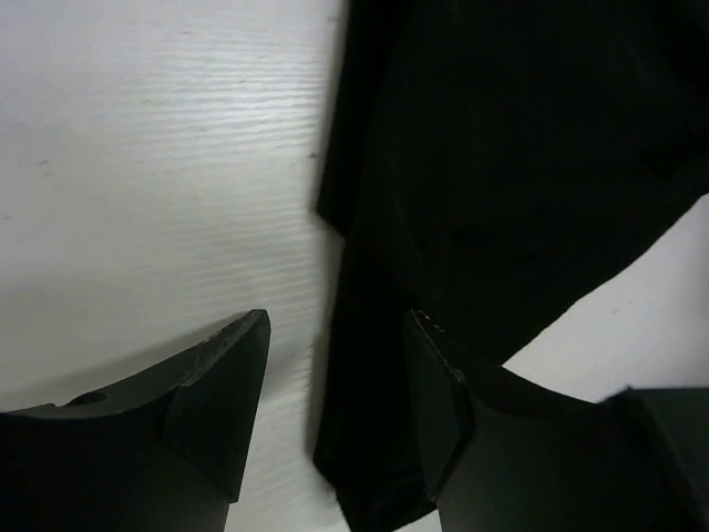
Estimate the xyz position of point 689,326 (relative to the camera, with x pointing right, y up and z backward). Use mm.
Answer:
(244, -39, -304)

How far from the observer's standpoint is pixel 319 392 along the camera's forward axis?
0.557ft

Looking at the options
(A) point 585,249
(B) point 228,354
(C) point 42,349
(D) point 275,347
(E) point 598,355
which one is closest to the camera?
(B) point 228,354

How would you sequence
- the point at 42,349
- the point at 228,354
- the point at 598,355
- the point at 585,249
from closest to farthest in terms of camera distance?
the point at 228,354 < the point at 42,349 < the point at 585,249 < the point at 598,355

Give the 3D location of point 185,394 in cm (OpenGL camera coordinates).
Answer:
(-3.0, -2.2, -7.9)

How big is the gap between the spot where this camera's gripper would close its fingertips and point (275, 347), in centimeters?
2.6

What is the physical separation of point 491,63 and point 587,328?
0.518 ft

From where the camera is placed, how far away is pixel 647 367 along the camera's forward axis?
28.4 cm

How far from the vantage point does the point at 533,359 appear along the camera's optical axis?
228 mm

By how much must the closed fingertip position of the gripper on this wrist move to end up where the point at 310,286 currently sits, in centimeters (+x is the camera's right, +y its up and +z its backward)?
(-0.9, 1.1, -1.3)

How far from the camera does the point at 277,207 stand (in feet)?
0.500

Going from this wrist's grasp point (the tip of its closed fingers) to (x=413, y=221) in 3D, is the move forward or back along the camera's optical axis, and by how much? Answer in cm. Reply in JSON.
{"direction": "forward", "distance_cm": 2.5}

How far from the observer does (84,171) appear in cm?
12.4

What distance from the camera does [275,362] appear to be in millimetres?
159

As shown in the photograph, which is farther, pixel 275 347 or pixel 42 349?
pixel 275 347

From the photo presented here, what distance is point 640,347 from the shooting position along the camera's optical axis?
27.7cm

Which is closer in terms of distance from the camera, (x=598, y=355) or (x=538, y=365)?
(x=538, y=365)

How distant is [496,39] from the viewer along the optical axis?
18.2 centimetres

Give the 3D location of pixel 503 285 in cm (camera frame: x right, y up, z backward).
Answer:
(7.5, -0.6, -20.6)

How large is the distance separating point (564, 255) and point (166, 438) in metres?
0.212

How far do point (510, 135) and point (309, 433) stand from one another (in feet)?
0.513

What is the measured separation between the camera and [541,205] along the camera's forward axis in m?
0.207

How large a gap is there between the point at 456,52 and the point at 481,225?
2.84 inches

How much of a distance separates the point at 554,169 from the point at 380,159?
0.334 ft

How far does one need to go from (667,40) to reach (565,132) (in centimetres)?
9.5

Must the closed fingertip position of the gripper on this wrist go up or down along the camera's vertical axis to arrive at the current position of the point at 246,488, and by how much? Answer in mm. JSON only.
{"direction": "down", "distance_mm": 64}

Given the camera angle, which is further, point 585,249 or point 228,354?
point 585,249
